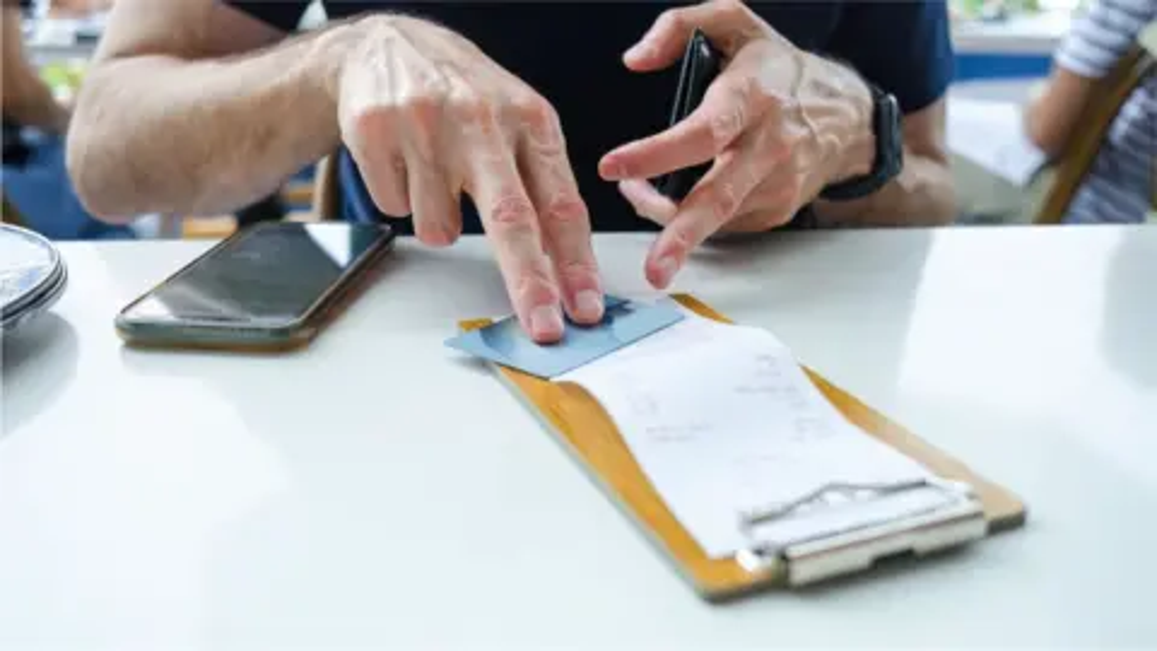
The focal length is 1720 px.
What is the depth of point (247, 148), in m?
0.85
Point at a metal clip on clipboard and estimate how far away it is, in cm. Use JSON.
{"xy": [864, 536], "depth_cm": 53.6}
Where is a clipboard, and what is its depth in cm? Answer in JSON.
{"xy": [787, 560], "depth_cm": 53.4}
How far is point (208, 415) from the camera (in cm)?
64.2
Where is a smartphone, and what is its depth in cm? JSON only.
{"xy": [259, 288], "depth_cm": 73.9}
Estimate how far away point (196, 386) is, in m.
0.66
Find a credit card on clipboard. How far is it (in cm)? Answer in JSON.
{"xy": [572, 341], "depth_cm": 68.8}
